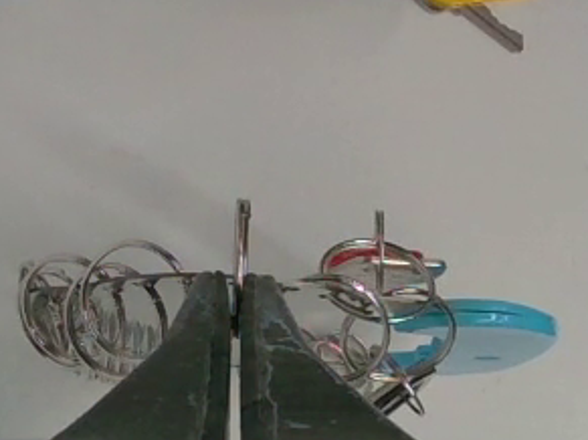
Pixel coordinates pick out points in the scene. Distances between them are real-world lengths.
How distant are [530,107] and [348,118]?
0.07 metres

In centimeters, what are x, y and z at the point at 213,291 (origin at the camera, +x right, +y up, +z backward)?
(-1.3, -1.1, -13.5)

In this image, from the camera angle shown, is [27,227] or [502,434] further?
[27,227]

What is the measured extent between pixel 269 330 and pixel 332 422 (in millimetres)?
31

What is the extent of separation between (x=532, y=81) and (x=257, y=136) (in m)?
0.11

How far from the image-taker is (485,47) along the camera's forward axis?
34.8cm

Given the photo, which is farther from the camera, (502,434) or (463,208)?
(463,208)

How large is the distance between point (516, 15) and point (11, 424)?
250 mm

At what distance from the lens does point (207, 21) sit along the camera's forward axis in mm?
355

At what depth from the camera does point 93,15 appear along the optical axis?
35.7cm

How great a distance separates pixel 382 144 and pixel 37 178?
136mm

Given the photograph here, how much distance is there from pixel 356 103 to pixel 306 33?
3.7cm

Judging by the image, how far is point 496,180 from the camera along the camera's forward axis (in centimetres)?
33.2

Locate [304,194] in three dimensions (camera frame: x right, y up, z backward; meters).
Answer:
(0.003, 0.010, -0.333)

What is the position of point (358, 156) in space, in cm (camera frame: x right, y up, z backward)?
(2.4, 2.5, -33.7)

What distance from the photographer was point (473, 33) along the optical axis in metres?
0.35

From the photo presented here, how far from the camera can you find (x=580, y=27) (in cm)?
34.9

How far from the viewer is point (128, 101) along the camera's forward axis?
1.134 ft

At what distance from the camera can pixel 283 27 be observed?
353mm

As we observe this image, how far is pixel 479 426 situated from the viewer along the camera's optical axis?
308 millimetres
